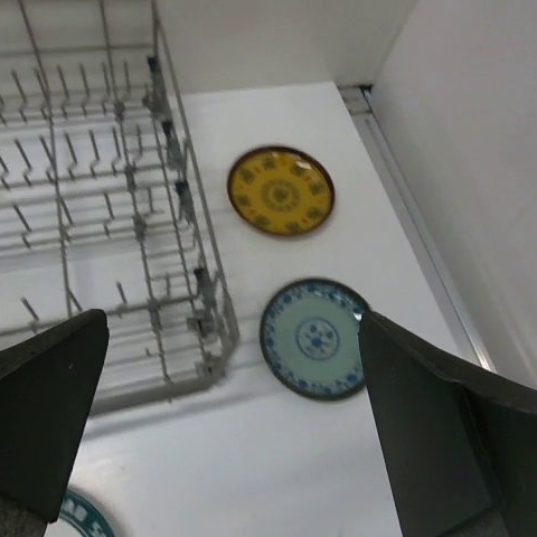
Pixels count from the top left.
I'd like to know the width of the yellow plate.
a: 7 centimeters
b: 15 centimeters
b
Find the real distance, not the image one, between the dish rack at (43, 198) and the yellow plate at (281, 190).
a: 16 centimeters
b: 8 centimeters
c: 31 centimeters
c
